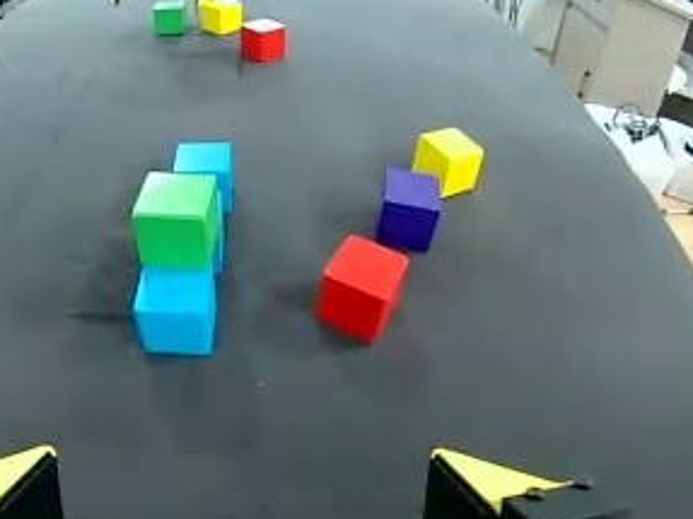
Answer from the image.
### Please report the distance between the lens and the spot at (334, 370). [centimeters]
The depth is 21.9 centimeters.

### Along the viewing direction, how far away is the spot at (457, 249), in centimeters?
The spot at (457, 249) sits about 28.5 centimeters away.

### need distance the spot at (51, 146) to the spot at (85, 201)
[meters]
Approximately 0.080 meters.

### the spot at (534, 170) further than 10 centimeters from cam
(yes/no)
Yes.

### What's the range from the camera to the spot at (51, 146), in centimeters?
The depth is 31.0 centimeters.

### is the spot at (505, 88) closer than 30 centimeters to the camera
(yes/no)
No.

